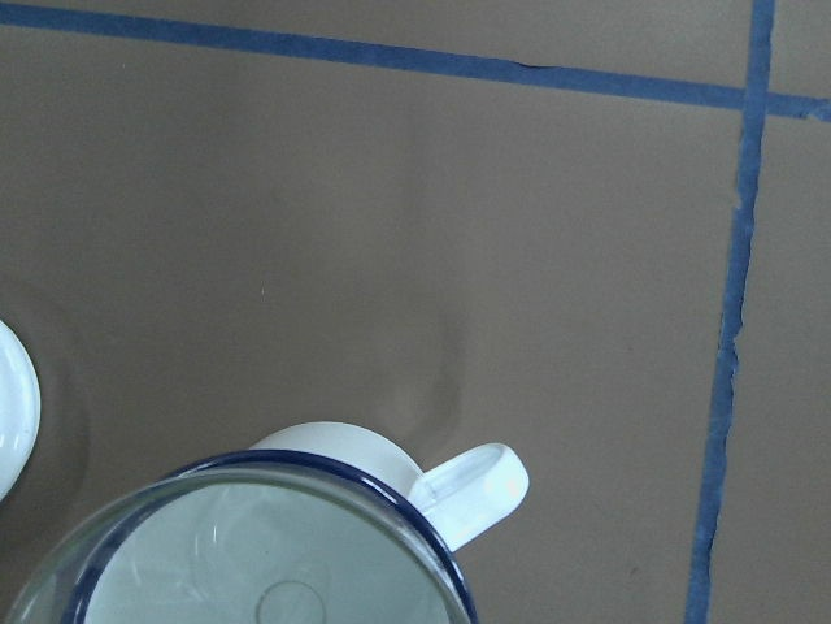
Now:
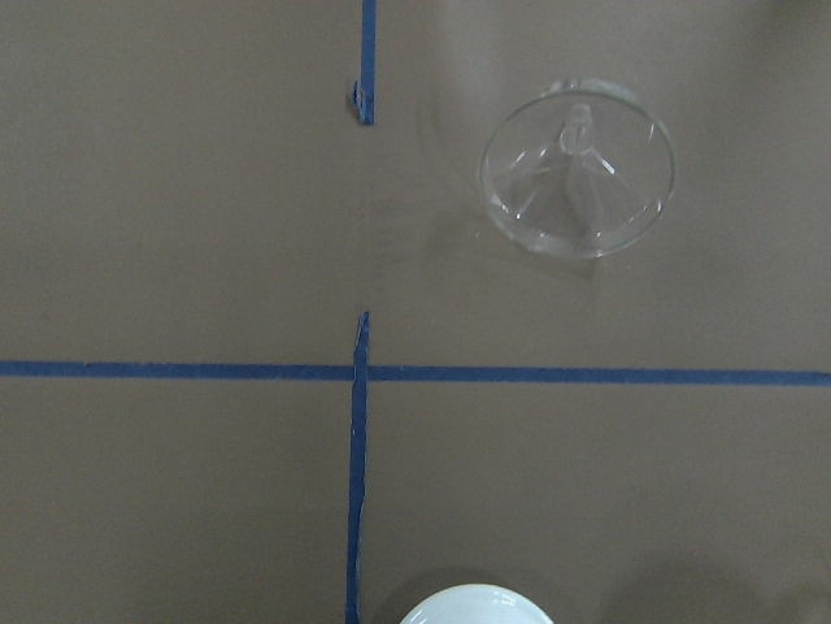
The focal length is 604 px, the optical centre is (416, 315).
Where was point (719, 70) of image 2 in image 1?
out of view
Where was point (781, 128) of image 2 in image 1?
out of view
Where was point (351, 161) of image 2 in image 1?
out of view
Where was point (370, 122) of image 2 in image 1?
out of view
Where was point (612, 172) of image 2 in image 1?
out of view
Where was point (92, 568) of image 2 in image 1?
out of view
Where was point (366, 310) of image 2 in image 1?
out of view
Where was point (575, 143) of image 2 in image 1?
out of view
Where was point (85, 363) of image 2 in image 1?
out of view
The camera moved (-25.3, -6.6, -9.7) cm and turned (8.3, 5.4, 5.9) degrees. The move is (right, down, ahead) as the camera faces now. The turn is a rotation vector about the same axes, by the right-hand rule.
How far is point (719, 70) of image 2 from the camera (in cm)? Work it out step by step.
In image 1: out of view, so can't triangulate
Depth by eye ≈ 39.5 cm
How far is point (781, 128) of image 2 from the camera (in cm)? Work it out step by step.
In image 1: out of view, so can't triangulate
Depth by eye ≈ 39.0 cm
